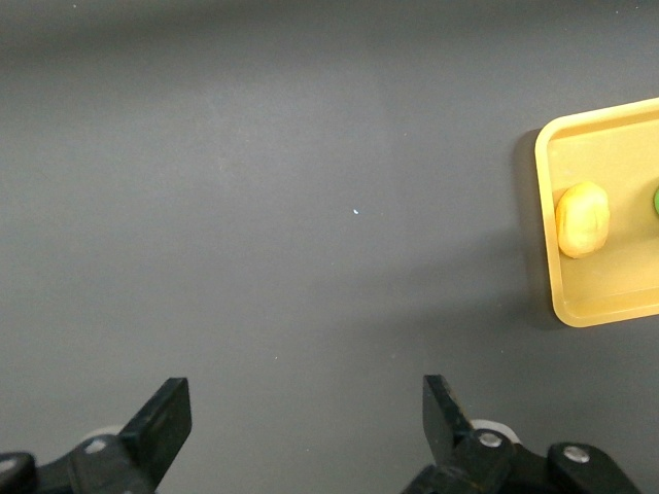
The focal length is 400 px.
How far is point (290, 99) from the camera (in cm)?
49.8
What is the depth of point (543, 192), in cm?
48.1
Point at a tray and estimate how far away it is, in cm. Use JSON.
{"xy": [608, 146], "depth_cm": 49.2}
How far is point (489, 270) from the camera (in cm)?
52.1
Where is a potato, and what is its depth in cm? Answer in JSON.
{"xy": [582, 211], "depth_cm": 45.9}
